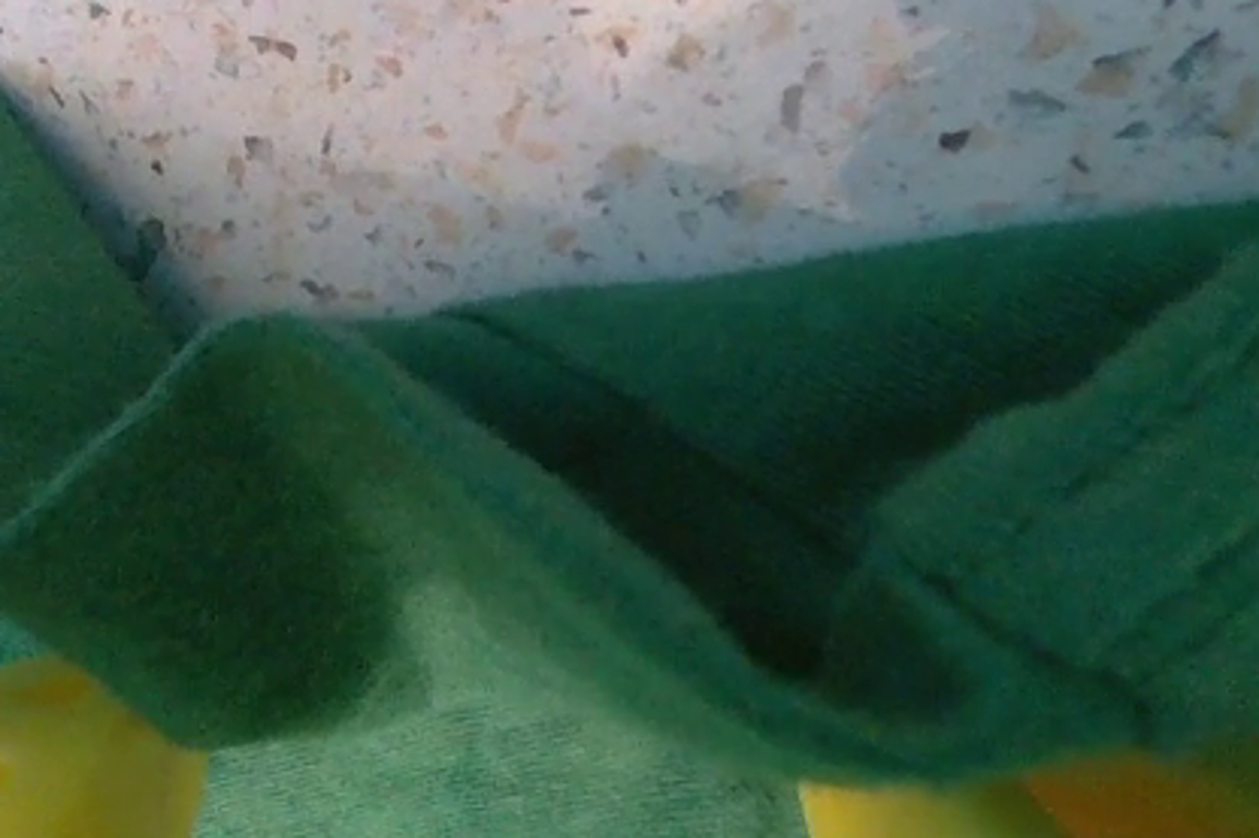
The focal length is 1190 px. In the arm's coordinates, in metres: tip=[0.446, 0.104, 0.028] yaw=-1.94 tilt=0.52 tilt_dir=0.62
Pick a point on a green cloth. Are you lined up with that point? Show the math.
Green cloth: at (991, 503)
Spot straight below the gripper: (497, 684)
Offset right in the picture ≈ 0.034 m
Offset up in the picture ≈ 0.022 m
Picture right, in the arm's axes = (cos(yaw), sin(yaw)) = (cos(-1.94), sin(-1.94)) = (-0.361, -0.933)
Picture up, in the arm's axes = (-sin(yaw), cos(yaw)) = (0.933, -0.361)
Move = offset right × picture right + offset up × picture up = 0.034 × (-0.361, -0.933) + 0.022 × (0.933, -0.361) = (0.008, -0.040) m
Target = tip + move = (0.446, 0.104) + (0.008, -0.040) = (0.454, 0.064) m
Distance to move = √(0.008² + (-0.040)²) = 0.041 m
Lined up (within 0.02 m)? 0.041 ≥ 0.02, so no
